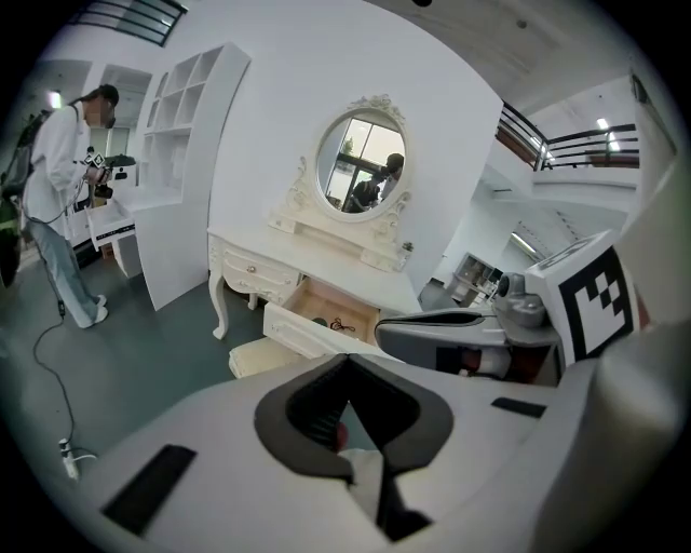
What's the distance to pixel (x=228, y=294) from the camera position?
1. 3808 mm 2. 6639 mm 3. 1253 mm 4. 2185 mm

3. 1253 mm

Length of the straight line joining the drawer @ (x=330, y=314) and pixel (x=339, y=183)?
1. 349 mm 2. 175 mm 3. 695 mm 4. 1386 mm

3. 695 mm

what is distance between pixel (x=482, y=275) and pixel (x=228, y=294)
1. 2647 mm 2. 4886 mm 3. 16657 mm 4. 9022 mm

2. 4886 mm

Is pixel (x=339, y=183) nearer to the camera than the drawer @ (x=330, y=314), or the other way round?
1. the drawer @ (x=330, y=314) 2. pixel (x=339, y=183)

1. the drawer @ (x=330, y=314)

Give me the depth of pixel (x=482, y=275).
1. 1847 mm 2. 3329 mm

2. 3329 mm

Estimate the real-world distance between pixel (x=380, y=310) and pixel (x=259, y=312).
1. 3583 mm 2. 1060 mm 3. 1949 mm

2. 1060 mm

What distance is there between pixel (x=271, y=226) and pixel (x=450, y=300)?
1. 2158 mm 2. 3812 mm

2. 3812 mm

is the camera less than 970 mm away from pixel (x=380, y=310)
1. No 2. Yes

2. Yes

